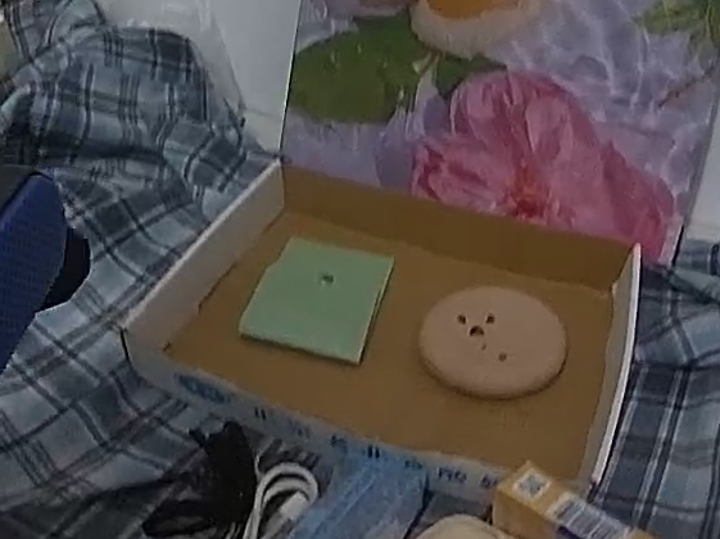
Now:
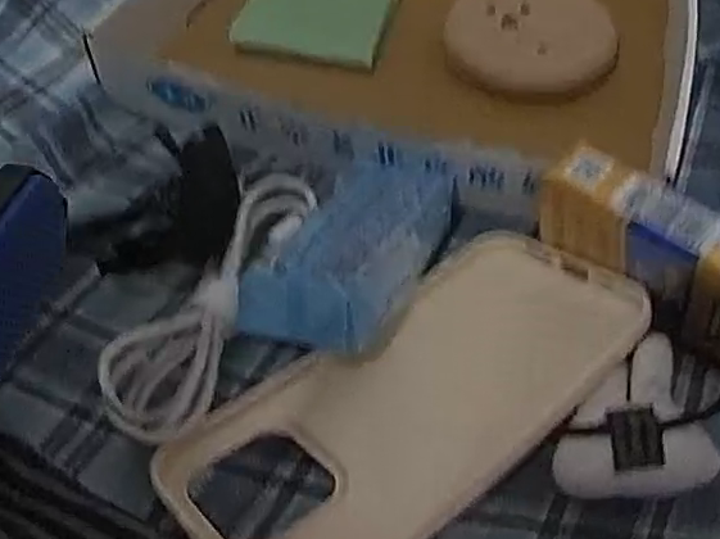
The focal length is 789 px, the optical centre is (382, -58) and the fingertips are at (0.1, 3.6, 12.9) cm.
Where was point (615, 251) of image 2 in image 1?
out of view
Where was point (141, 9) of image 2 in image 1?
[165, 302]
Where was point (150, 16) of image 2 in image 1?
[172, 307]
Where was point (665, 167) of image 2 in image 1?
[596, 461]
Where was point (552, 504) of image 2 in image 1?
out of view
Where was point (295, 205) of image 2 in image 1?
[300, 486]
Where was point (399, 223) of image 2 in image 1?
[385, 513]
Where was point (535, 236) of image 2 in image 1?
[487, 520]
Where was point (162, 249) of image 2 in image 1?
[193, 516]
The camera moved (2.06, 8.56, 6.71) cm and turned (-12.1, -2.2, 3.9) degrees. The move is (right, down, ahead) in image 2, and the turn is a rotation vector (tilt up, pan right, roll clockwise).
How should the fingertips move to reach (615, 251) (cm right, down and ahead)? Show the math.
Match in image 1: out of view, so can't triangulate
Depth ≈ 22.1 cm
Right of the camera ≈ 7.1 cm
Down from the camera ≈ 9.5 cm
From the fingertips = (right, down, depth) − fingertips = (7.1, 9.5, 22.1) − (0.1, 3.6, 12.9) = (7.0, 5.9, 9.2) cm
Between the fingers? no
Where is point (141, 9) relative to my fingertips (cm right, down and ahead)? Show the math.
Match in image 1: (165, 302)
Lens distortion: too large to triangulate
Depth ≈ 35.3 cm
Right of the camera ≈ -11.2 cm
Down from the camera ≈ 3.1 cm
From the fingertips = (right, down, depth) − fingertips = (-11.2, 3.1, 35.3) − (0.1, 3.6, 12.9) = (-11.3, -0.5, 22.4) cm
Between the fingers? no
